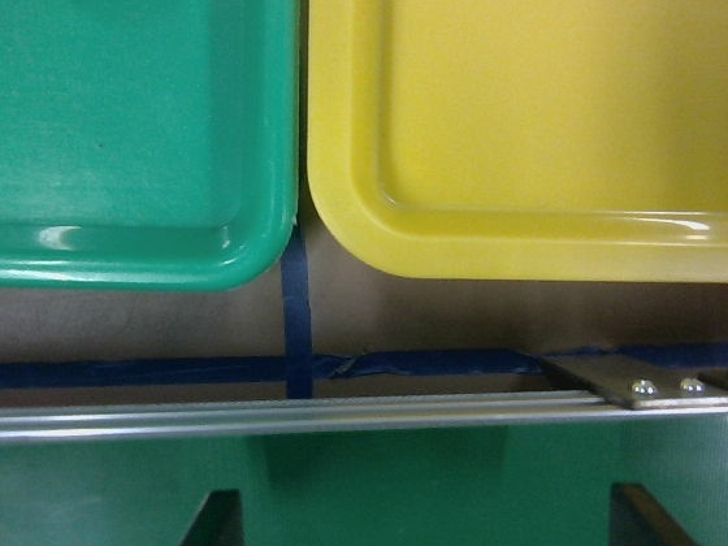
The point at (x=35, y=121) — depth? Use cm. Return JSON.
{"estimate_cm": 21.5}
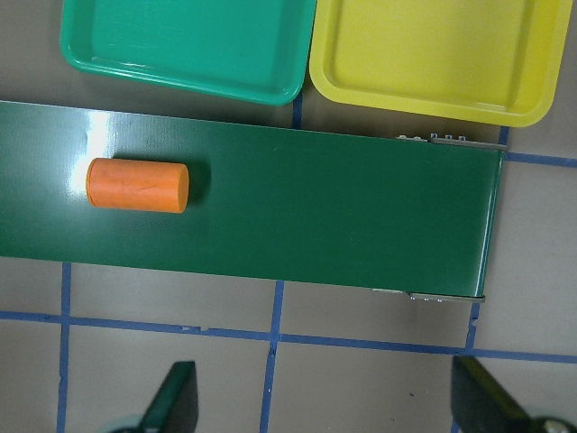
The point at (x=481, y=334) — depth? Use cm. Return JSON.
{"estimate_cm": 51.3}
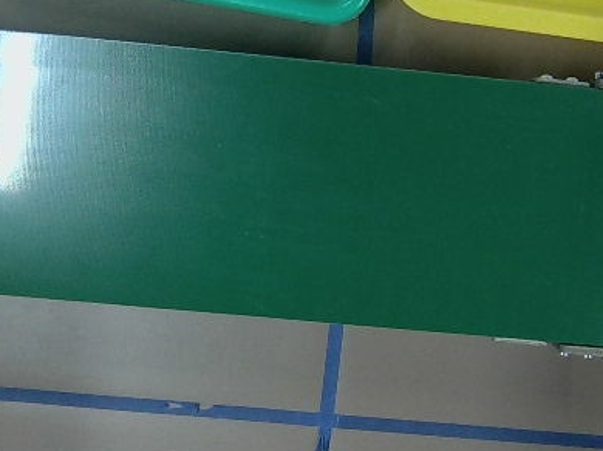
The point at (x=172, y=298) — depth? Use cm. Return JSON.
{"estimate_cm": 42.5}
